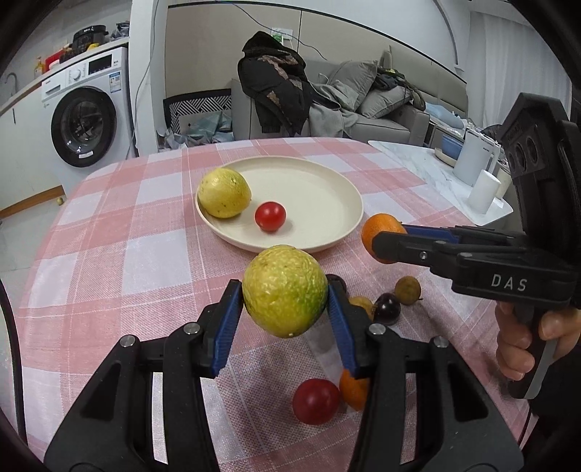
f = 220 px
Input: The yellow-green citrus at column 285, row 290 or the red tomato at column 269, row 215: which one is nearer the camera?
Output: The yellow-green citrus.
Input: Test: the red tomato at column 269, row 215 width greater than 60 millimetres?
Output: No.
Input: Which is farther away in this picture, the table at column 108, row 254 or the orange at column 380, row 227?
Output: The table.
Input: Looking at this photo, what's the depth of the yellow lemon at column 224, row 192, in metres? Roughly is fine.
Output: 0.22 metres.
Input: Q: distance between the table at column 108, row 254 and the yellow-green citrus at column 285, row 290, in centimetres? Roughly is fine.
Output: 21 centimetres.
